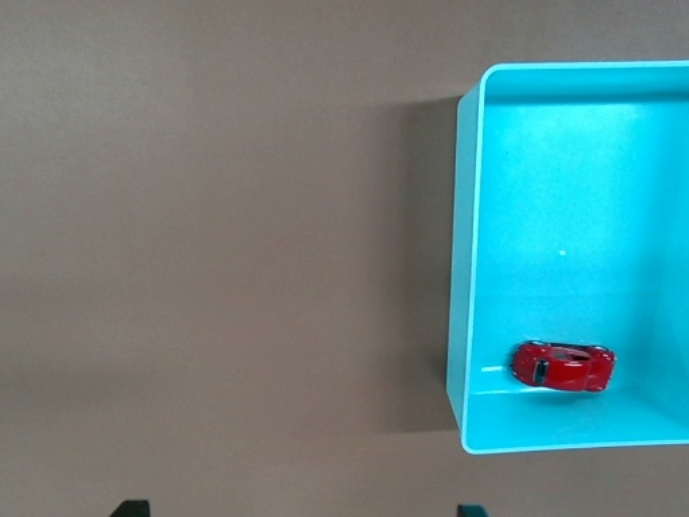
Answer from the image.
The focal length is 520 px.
estimated width of the toy @ column 556, row 365 = 5 cm
the toy @ column 556, row 365 range from camera = 51 cm
3D dist the blue box @ column 612, row 181 to the toy @ column 556, row 365 = 18 cm
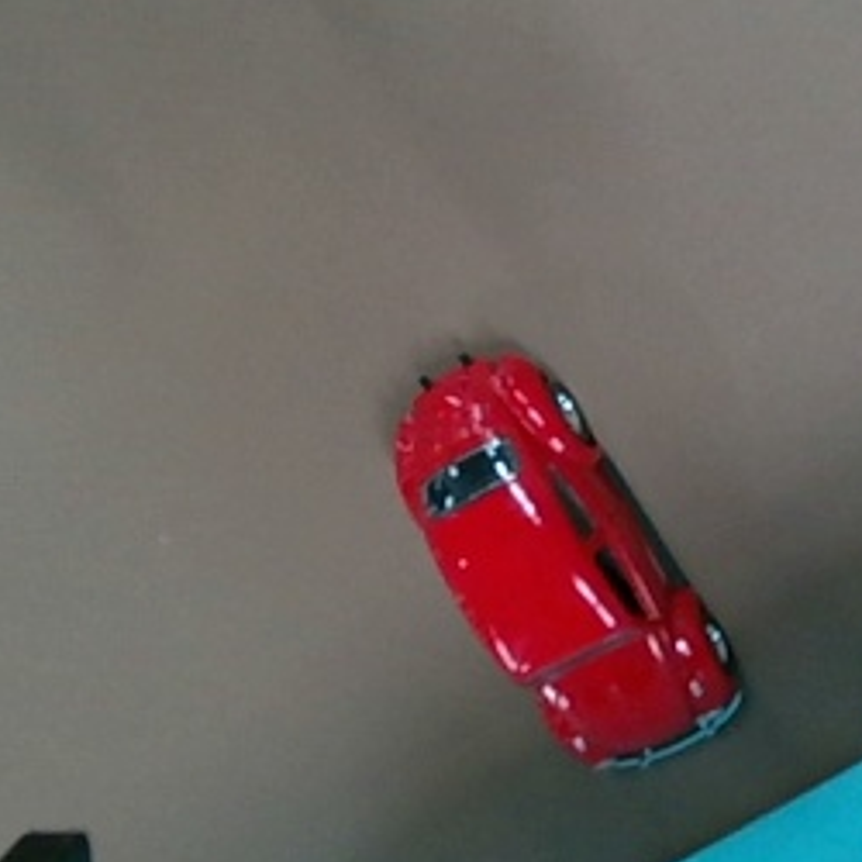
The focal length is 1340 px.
the toy @ column 556, row 567 range from camera = 31 cm
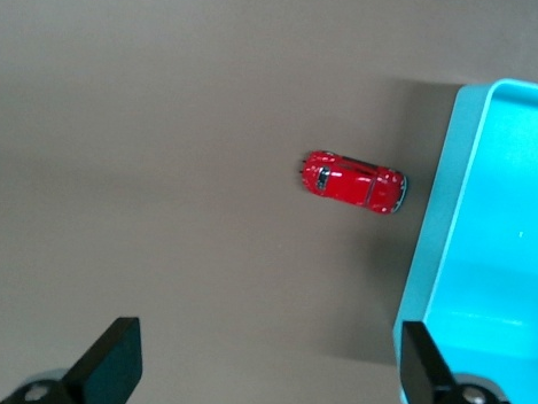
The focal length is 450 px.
the red beetle toy range from camera = 43 cm
